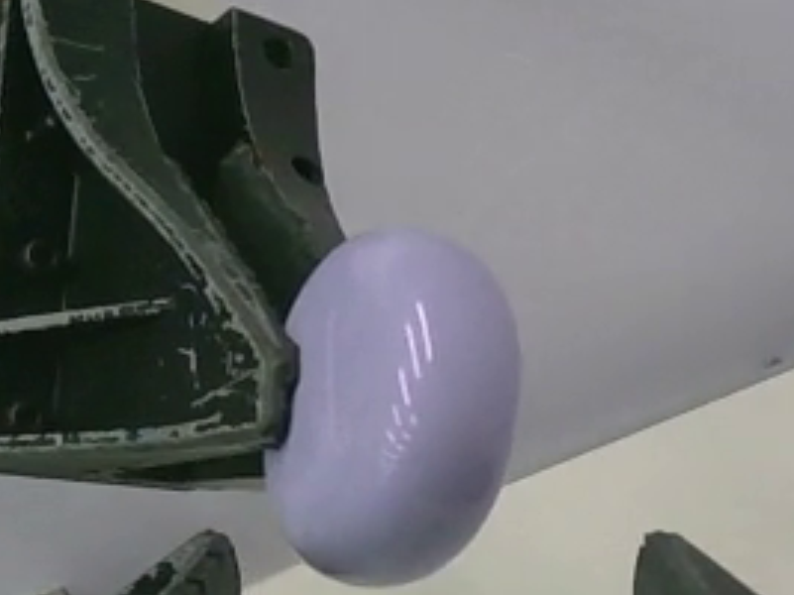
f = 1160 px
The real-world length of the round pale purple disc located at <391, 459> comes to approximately 4.5 cm.
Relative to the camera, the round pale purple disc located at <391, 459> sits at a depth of 14.0 cm.
